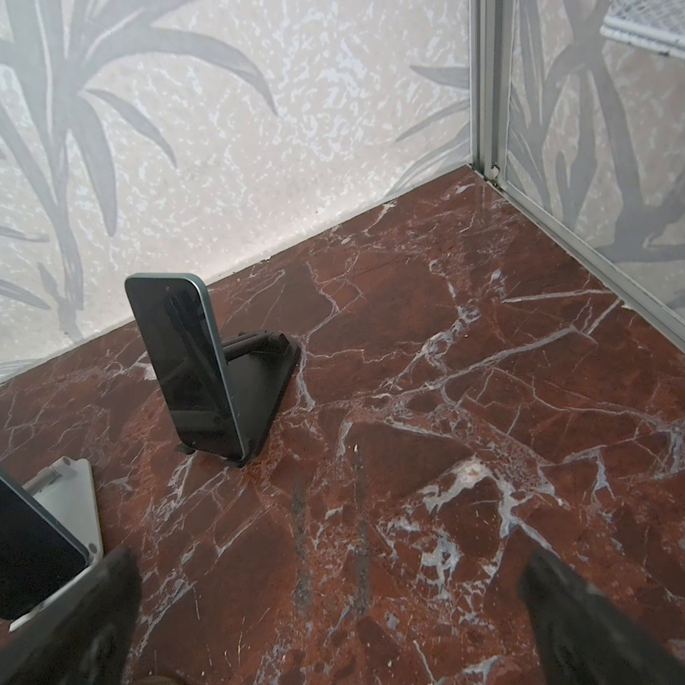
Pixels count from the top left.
Input: Suppose a toy car drives from the white stand @ 63,488 straight to the photo's right side. Does it have to cross the middle of the photo?
Output: yes
Input: If an object sitting exactly at the photo's centre swapped places with the white stand @ 63,488, which way would that object move, left or right?
Output: left
